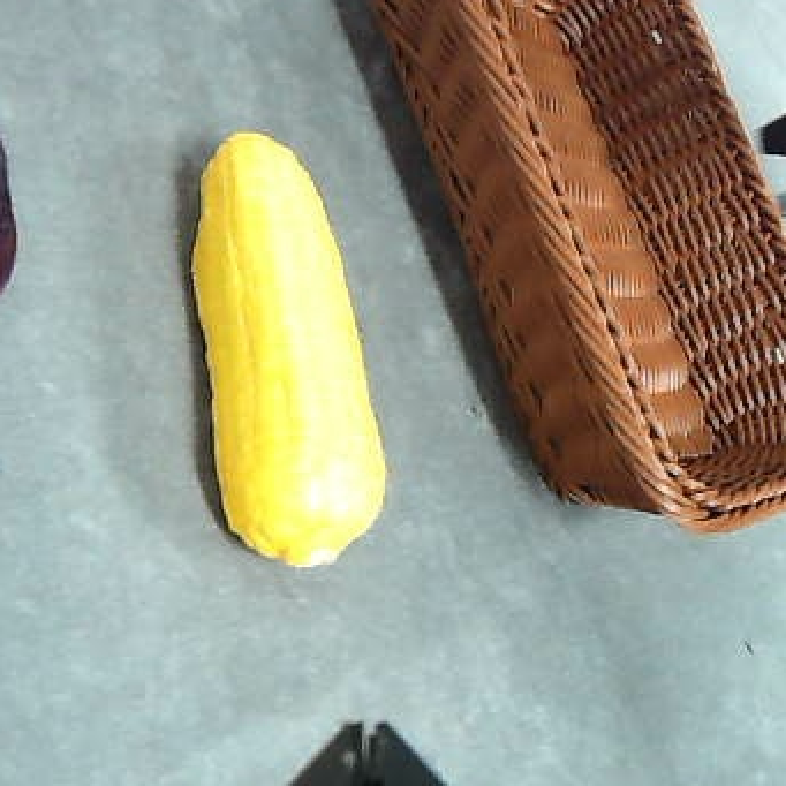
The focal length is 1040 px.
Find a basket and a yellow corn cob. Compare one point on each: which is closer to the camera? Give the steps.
Basket: at (674, 367), depth ~ 48.8 cm
Yellow corn cob: at (298, 455), depth ~ 27.3 cm
Depths: 27.3 < 48.8
Answer: yellow corn cob
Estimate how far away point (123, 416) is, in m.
0.284
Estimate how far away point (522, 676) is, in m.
0.358
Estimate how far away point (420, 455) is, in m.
0.359
